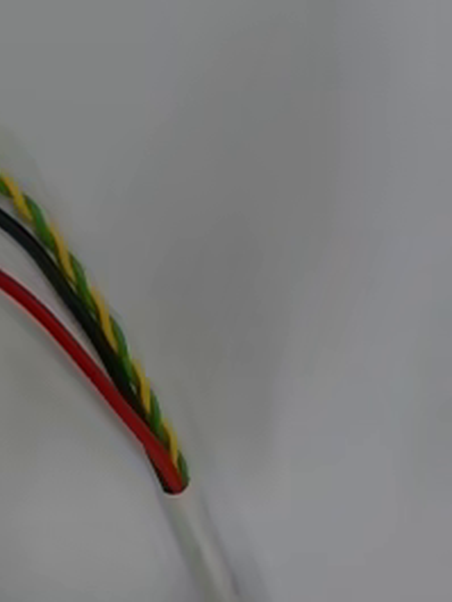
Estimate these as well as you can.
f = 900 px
<question>Estimate the distance between the camera and pixel (80, 194). Measure in centimetres.</question>
<answer>About 11.4 centimeters.</answer>
<question>Need to know if pixel (403, 478) is further from the camera than pixel (57, 5).</question>
<answer>Yes.</answer>
<question>What is the Euclidean distance between pixel (223, 380) and pixel (366, 185)? Measure in centimetres.</question>
<answer>About 3.2 centimeters.</answer>
<question>Estimate the distance between the camera and pixel (42, 98). Measure in centimetres.</question>
<answer>About 10.9 centimeters.</answer>
<question>camera to pixel (366, 185) distance pls
Measure in centimetres.</question>
<answer>About 11.9 centimeters.</answer>
<question>Say the depth of pixel (194, 5). Measure in centimetres.</question>
<answer>About 10.9 centimeters.</answer>
